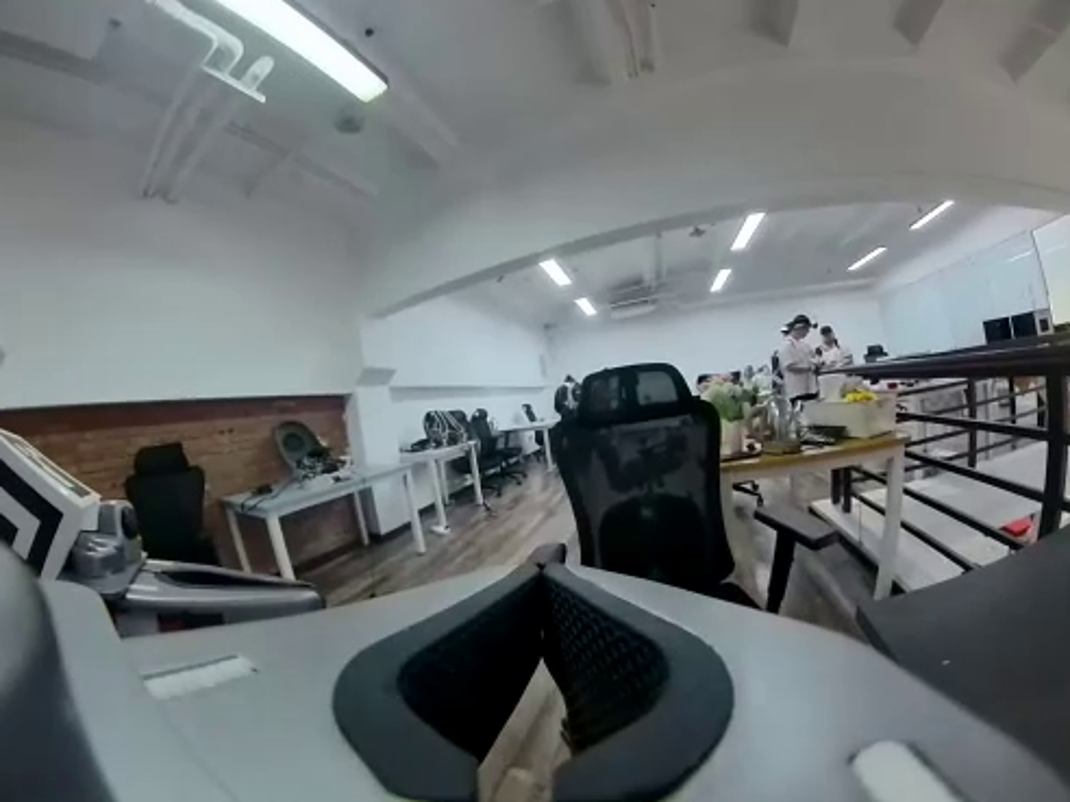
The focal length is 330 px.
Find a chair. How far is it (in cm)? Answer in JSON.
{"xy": [642, 468], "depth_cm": 96.8}
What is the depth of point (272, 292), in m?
2.093
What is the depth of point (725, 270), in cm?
519.4
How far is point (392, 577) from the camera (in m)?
2.058
